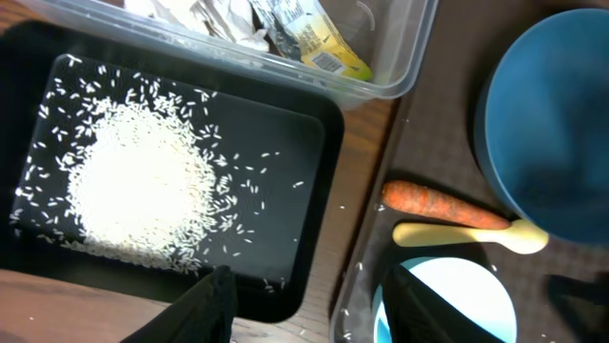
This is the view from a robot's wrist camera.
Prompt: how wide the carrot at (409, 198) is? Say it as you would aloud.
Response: Twenty-two millimetres.

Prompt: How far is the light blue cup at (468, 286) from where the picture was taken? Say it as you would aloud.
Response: Two hundred fifty-eight millimetres.

